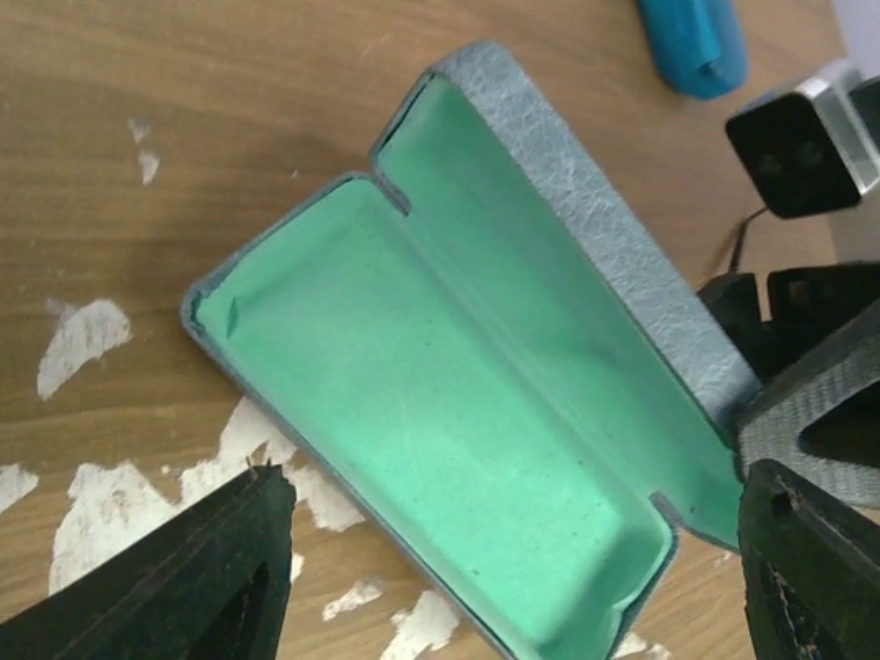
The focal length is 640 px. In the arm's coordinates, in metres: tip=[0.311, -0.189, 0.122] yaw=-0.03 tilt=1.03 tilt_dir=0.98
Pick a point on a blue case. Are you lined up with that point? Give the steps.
Blue case: at (688, 15)
Spot straight below the gripper: (244, 514)
Offset right in the picture: about 0.197 m
Offset up in the picture: about 0.265 m
Picture right, in the arm's axes = (cos(yaw), sin(yaw)) = (cos(-0.03), sin(-0.03)) = (1.000, -0.030)
Picture up, in the arm's axes = (-sin(yaw), cos(yaw)) = (0.030, 1.000)
Move = offset right * picture right + offset up * picture up = 0.197 * (1.000, -0.030) + 0.265 * (0.030, 1.000) = (0.205, 0.259) m
Goal = tip + move = (0.311, -0.189) + (0.205, 0.259) = (0.516, 0.070) m
Length of the move = sqrt(0.205^2 + 0.259^2) = 0.330 m
Lined up (within 0.02 m)? 0.330 >= 0.02, so no
